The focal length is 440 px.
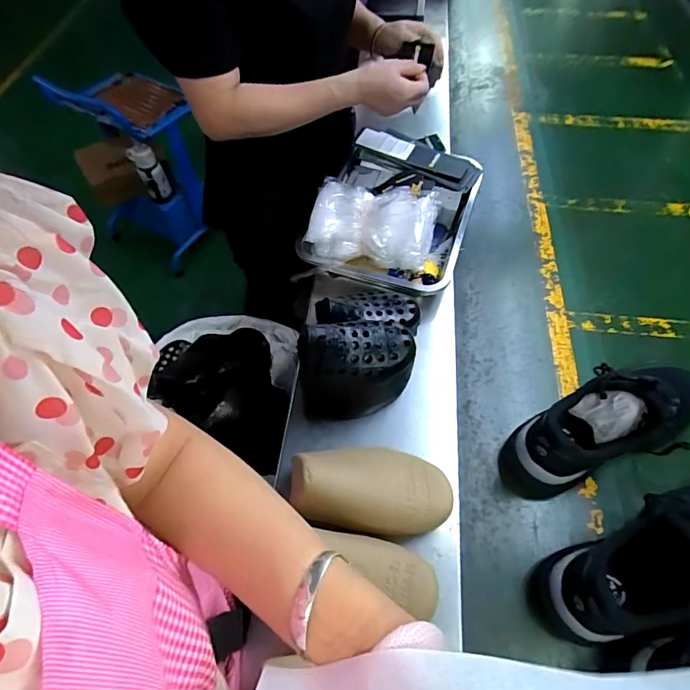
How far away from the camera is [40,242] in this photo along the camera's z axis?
207 millimetres

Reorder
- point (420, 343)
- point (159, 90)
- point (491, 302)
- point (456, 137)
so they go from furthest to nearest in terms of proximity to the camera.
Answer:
point (159, 90), point (456, 137), point (491, 302), point (420, 343)

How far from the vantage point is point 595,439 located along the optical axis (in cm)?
55.9

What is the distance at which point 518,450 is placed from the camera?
0.57 m

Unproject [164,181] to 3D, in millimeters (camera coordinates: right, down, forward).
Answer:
(-618, -558, 1492)

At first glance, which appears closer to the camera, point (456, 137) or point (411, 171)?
point (411, 171)

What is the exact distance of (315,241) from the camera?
69.4cm

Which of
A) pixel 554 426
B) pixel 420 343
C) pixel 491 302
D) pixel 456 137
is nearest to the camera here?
pixel 554 426

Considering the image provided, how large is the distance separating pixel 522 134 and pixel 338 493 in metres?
0.87

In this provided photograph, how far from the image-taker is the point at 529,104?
42.10 inches

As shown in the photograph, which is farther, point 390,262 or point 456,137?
point 456,137

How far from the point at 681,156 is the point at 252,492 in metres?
1.15

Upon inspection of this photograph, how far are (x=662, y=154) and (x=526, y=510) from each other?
867mm

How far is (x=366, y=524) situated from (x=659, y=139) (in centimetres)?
106.1

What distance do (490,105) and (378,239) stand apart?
652mm

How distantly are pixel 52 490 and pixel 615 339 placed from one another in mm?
772

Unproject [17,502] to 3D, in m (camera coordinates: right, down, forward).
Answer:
(-0.123, 0.059, 0.164)

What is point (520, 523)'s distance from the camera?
0.56 meters

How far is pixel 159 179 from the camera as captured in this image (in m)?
1.46

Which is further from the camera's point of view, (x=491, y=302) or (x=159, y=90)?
(x=159, y=90)

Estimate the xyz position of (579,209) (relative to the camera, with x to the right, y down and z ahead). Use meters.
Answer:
(0.459, -0.265, 0.855)

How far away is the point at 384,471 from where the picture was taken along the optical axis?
1.608 feet

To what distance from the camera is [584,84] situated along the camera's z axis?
3.649ft
